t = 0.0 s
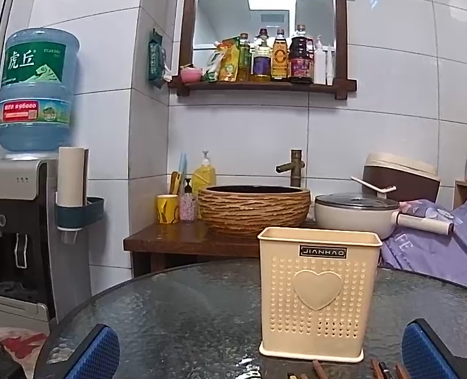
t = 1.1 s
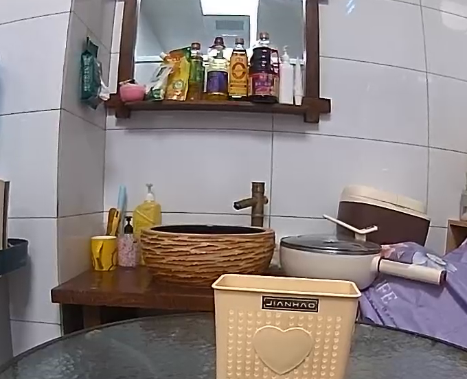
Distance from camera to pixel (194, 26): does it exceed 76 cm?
Yes.
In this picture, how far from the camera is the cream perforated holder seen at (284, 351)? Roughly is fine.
Approximately 38 cm.
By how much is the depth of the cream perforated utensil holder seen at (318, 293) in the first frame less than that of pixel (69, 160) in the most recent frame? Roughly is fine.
77 cm.
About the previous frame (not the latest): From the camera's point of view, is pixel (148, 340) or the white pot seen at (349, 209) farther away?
The white pot seen at (349, 209).
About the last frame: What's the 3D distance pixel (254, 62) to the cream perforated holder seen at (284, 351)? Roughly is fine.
Approximately 116 cm.
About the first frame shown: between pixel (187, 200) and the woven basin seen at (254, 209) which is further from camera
Pixel (187, 200).
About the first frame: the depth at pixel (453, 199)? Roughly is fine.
Approximately 137 cm.
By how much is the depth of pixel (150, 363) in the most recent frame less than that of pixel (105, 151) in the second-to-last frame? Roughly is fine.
56 cm.
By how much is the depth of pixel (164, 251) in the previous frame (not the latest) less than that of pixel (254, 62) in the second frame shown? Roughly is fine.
33 cm.
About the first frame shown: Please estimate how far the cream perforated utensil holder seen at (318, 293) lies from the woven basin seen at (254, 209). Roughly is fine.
Approximately 66 cm.
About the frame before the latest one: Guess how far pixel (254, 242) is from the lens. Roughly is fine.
Approximately 103 cm.
